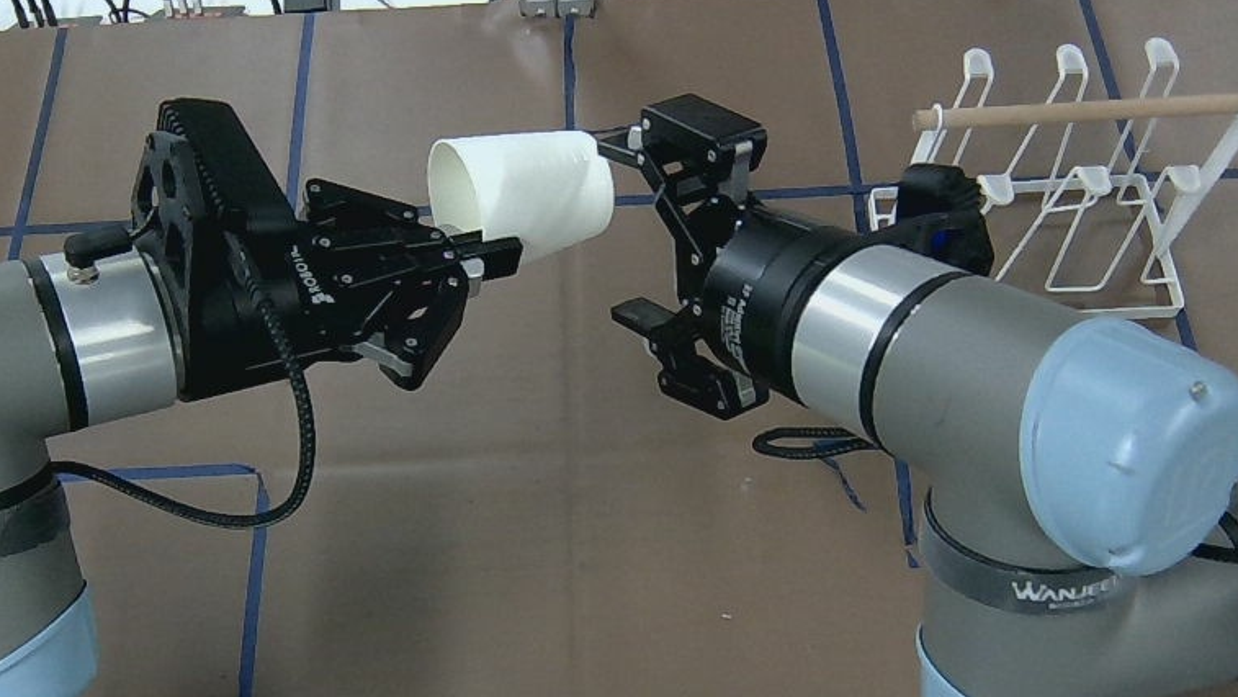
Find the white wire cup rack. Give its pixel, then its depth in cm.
(1140, 166), 92.3 cm
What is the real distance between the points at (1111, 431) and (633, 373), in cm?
57.3
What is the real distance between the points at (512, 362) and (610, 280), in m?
0.111
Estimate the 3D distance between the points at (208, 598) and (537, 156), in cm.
44.6
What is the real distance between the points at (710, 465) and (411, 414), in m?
0.239
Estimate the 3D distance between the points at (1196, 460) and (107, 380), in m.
0.405
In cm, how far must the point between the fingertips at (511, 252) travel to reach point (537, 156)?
5.1
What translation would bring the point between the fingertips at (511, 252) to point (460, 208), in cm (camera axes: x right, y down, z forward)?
-3.0, -3.4, 4.7
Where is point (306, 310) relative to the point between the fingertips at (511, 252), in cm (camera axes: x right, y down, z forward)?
-9.0, 4.1, -7.7
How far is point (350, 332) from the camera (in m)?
0.522
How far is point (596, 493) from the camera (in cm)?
87.1
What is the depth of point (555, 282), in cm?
94.9
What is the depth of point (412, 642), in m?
0.831
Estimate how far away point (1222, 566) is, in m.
0.429
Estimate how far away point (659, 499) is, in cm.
86.6
